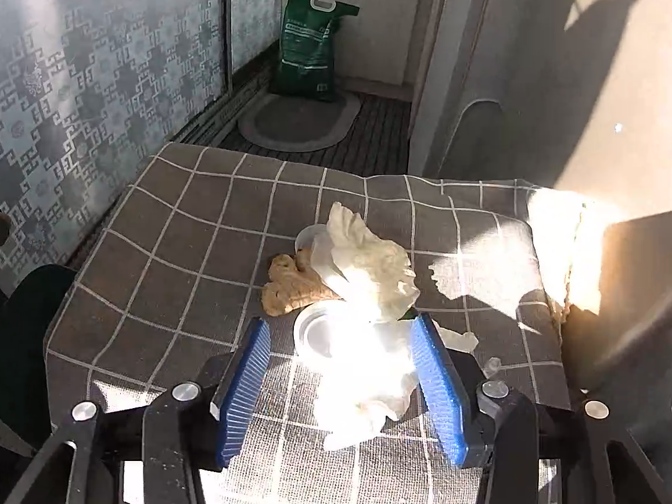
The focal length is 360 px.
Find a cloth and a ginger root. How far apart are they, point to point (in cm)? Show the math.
Cloth: at (164, 295), depth ≈ 18.5 cm
Ginger root: at (293, 287), depth ≈ 18.4 cm
Offset across the image ≈ 7.7 cm
Depth offset = 18.5 - 18.4 = 0.1 cm
Total distance = sqrt(offset across the image^2 + depth offset^2) = sqrt(7.7^2 + 0.1^2) = 7.7 cm
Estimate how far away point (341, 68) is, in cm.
136.9
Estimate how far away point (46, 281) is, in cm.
36.1
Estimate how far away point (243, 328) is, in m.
0.183
